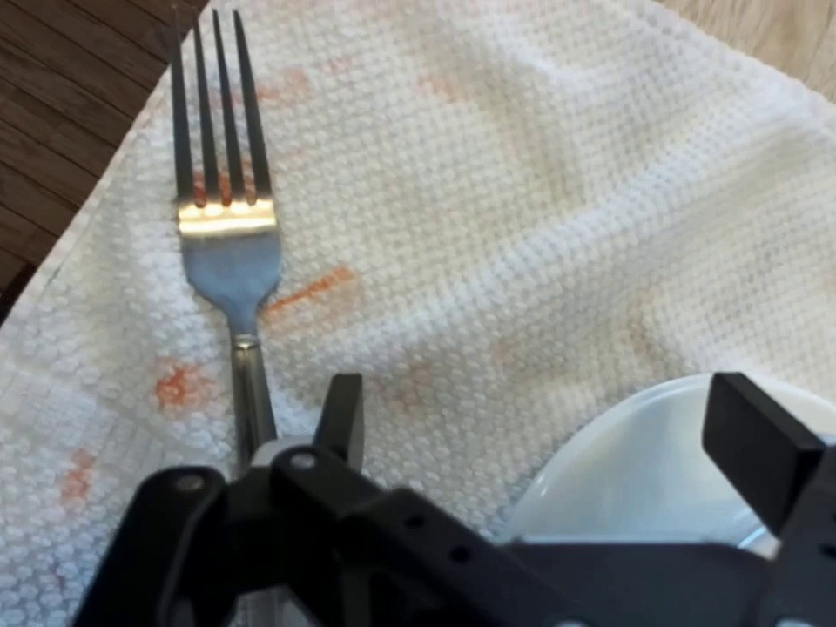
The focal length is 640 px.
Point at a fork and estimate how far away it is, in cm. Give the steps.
Location: (228, 229)
Edges: (181, 241), (278, 227)
Size in pixels = √((278 − 181)² + (241 − 227)²) = 98 px
True size ≈ 2.7 cm
Distance from the camera = focal length × true size ÷ size in pixels = 640 × 2.7 ÷ 98 = 17.6 cm
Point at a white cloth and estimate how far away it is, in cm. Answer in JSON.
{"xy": [596, 219], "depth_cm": 20.8}
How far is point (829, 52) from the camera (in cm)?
25.0
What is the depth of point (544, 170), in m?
0.209
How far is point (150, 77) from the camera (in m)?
1.113
